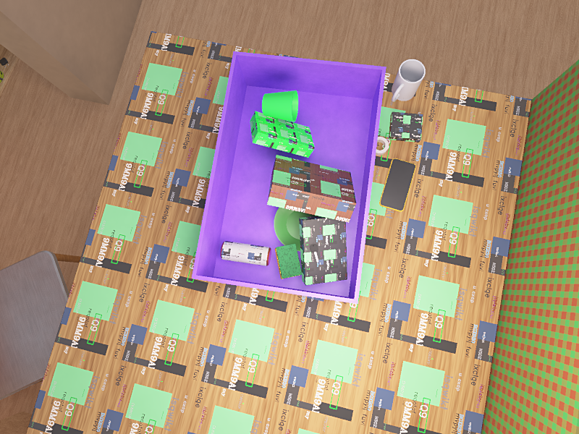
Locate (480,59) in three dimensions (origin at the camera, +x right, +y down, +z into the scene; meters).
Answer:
(0.953, -0.786, 2.003)

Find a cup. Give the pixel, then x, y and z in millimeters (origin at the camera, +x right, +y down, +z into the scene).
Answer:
[281,105], at (-21, -282, 1011)

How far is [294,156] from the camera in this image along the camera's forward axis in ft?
3.857

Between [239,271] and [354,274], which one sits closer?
[354,274]

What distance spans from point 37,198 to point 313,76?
5.429ft

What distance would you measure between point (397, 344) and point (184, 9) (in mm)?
2010

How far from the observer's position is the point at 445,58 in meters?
2.016

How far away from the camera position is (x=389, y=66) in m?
2.027

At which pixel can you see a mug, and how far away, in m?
(409, 74), 1.160 m

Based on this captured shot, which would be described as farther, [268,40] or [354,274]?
[268,40]

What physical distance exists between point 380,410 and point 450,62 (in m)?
1.700

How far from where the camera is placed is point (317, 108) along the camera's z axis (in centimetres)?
119.5

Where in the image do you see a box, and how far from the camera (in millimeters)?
(312, 189), 987 millimeters

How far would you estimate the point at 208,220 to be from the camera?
3.326 ft

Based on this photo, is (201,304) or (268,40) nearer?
(201,304)

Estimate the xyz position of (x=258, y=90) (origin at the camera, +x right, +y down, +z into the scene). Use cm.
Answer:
(-9.6, -38.3, 121.7)

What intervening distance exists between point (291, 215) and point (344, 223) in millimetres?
175

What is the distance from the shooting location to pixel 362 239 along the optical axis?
3.140ft

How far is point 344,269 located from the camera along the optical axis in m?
1.060

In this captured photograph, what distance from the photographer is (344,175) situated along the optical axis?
1.089 meters
